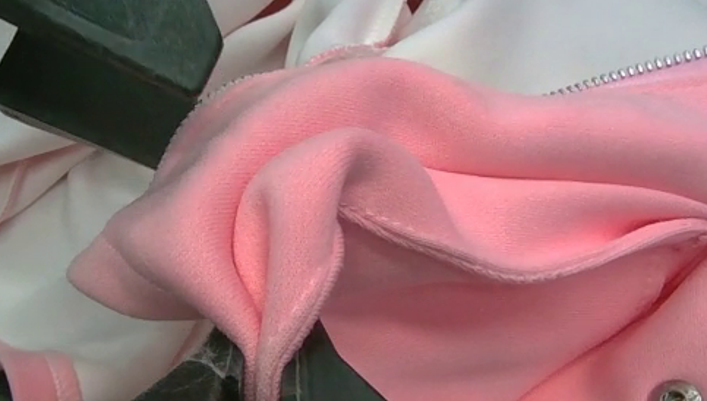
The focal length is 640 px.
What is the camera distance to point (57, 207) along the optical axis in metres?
0.301

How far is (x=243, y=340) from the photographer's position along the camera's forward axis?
10.8 cm

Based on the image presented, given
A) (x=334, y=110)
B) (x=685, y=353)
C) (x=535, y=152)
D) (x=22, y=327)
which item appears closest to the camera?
(x=334, y=110)

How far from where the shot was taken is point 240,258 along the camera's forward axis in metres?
0.113

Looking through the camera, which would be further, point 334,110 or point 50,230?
point 50,230

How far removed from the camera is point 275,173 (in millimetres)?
116

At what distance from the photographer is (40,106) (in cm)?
19.1

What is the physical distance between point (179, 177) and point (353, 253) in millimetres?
41

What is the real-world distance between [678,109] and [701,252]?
0.136ft

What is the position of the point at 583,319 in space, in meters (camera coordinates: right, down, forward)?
(0.065, 0.034, 0.183)

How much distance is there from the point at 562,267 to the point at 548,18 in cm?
12.2

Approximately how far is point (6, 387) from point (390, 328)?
0.681ft

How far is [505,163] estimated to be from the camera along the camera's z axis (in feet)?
0.500

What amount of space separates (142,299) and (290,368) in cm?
5.9

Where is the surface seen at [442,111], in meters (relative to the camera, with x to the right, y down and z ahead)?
(0.019, -0.019, 0.143)

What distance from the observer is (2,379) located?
0.276 metres

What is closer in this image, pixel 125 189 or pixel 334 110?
pixel 334 110

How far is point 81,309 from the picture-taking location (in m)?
0.275

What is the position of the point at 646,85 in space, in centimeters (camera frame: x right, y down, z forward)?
(7.6, -3.0, 17.3)

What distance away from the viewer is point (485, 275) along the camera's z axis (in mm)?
149

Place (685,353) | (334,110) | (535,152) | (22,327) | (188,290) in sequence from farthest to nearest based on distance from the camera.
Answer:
1. (22,327)
2. (685,353)
3. (535,152)
4. (334,110)
5. (188,290)

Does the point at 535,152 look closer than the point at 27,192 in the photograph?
Yes
